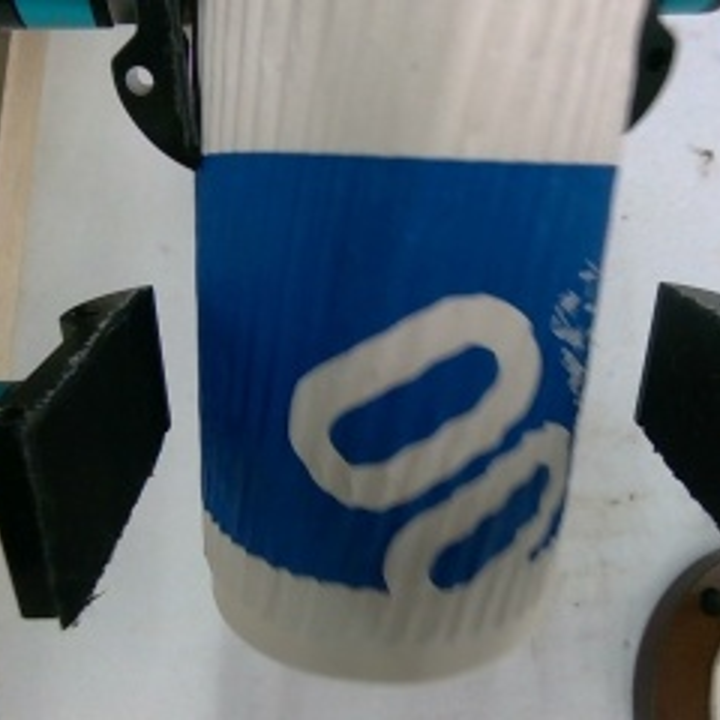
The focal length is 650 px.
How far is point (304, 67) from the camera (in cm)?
6.3
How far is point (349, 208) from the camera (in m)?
0.065
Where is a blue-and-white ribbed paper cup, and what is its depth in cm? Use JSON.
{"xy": [415, 121], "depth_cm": 6.2}
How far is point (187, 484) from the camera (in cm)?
20.2
